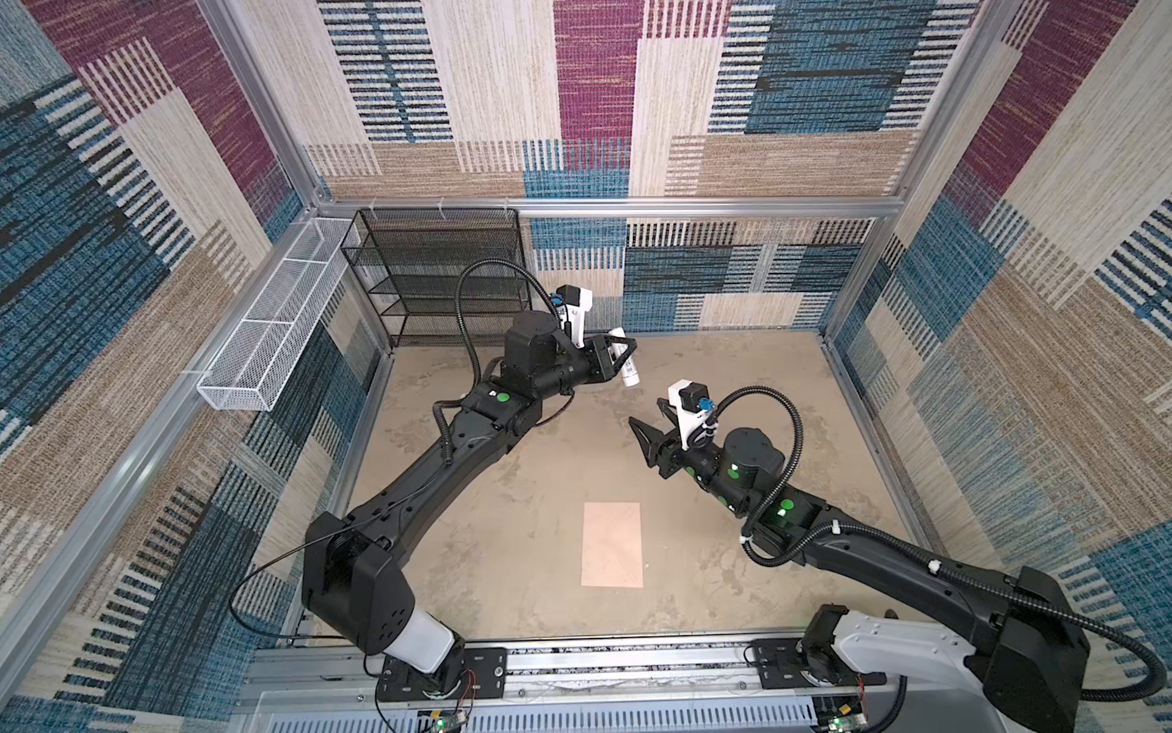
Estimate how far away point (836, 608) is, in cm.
67.6
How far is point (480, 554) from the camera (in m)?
0.876
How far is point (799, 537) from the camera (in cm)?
53.3
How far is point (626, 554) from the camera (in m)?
0.866
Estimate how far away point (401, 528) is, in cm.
44.6
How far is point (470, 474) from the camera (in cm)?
53.2
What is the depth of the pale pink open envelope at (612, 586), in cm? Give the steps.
Edges: (580, 585), (643, 587)
Real size ≈ 11.4 cm
Size in pixels = √((643 - 580)² + (587 - 585)²) = 63 px
Focal length ≈ 460 px
Depth = focal length × real size / size in pixels = 460 × 11.4 / 63 = 83.2 cm
